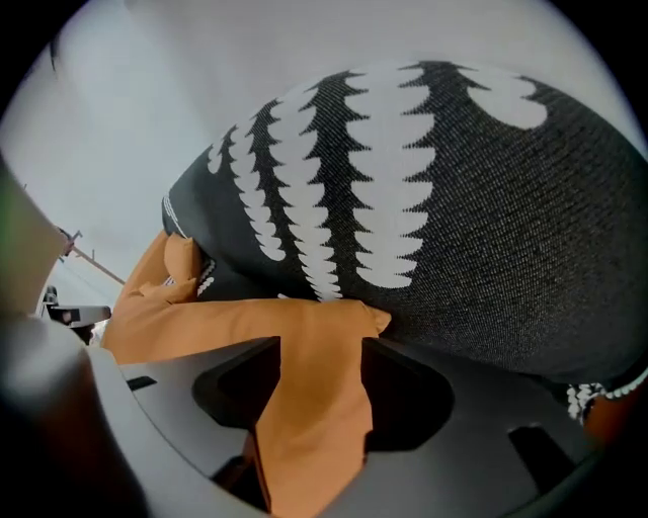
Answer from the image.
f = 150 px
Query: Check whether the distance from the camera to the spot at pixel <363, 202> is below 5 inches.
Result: yep
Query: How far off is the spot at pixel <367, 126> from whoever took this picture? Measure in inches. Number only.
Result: 2.6
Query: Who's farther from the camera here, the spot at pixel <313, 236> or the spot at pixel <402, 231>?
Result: spot at pixel <313, 236>
